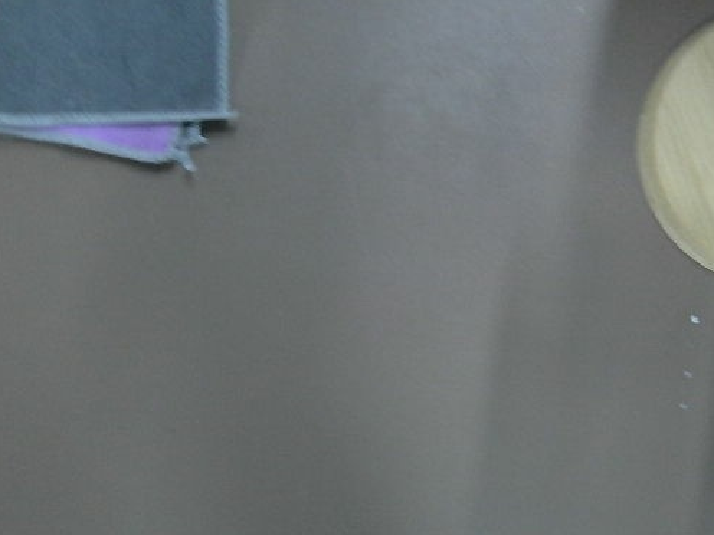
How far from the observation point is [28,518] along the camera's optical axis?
1.126 feet

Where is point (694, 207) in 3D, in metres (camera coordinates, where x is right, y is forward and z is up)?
(0.176, 0.342, 0.031)

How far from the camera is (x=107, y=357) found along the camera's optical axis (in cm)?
34.7

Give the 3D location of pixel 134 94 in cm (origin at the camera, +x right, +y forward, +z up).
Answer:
(-11.6, 35.6, 9.0)

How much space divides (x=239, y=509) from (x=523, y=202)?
0.716 feet

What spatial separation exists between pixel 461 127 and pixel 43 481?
0.284 meters

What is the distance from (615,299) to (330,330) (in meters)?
0.151

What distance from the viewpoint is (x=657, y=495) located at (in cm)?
33.9

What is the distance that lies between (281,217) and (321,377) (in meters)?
0.086

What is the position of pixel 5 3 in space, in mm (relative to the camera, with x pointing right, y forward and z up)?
(-185, 362, 139)

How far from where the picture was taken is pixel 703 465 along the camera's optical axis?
0.340 meters

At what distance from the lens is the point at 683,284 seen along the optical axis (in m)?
0.347

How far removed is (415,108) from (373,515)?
0.215 m

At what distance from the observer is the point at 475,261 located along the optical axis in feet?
1.143

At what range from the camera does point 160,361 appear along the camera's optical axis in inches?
13.65

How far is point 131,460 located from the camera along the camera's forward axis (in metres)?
0.344

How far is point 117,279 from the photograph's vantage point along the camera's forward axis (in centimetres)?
35.0
